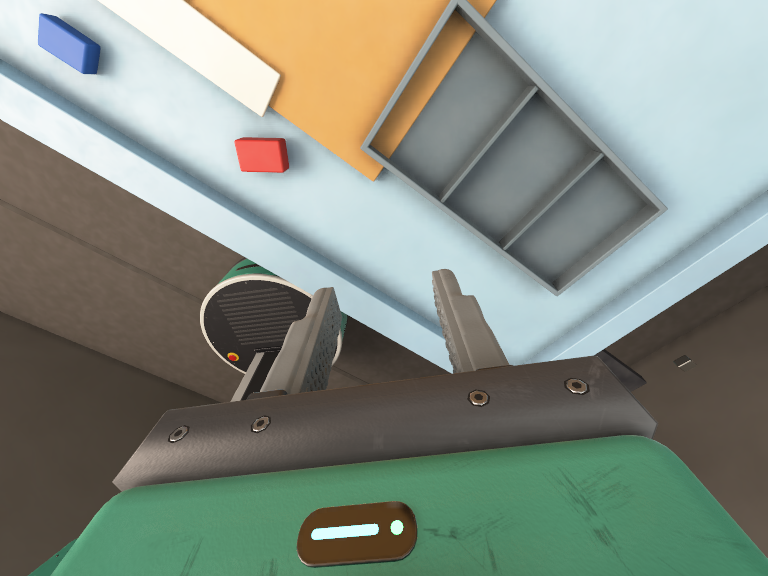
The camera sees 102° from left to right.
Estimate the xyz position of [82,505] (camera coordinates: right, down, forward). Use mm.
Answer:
(-1293, 932, 1335)

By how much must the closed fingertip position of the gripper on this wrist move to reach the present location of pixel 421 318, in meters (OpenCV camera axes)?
(0.068, 0.052, 0.404)

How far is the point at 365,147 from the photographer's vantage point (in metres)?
0.39

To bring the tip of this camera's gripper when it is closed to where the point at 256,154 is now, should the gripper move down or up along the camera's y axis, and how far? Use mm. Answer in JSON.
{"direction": "up", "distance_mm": 179}

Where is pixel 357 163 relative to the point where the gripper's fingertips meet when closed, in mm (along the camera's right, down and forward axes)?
(-37, -174, 260)

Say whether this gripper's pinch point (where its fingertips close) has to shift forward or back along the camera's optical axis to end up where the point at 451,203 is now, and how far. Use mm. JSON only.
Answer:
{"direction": "forward", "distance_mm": 289}

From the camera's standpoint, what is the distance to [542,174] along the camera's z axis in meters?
0.43

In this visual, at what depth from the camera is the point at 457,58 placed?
0.36 metres

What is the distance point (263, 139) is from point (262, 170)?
0.04 m

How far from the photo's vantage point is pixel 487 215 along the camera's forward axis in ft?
1.51

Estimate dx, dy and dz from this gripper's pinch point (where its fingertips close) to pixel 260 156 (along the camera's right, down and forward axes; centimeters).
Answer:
(-16.3, -17.7, 24.5)

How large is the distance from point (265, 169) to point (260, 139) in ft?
0.12

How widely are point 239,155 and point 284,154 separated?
5.7 cm

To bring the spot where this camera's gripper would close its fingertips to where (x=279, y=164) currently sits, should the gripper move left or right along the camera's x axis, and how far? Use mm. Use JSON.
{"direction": "left", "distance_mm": 140}

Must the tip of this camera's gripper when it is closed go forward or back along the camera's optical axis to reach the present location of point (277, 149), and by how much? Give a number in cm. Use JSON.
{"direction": "forward", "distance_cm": 24.0}

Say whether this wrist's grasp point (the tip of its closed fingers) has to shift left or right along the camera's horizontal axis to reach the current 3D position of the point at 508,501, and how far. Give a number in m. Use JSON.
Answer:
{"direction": "right", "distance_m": 0.019}

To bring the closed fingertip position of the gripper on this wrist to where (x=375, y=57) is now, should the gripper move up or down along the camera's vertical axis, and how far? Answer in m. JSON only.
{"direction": "up", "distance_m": 0.271}

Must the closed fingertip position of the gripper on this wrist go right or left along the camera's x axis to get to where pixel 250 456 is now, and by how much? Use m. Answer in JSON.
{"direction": "left", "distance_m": 0.029}

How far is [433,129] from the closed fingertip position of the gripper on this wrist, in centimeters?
32.2

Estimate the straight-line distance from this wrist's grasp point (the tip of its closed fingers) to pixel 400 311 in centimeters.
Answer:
37.9
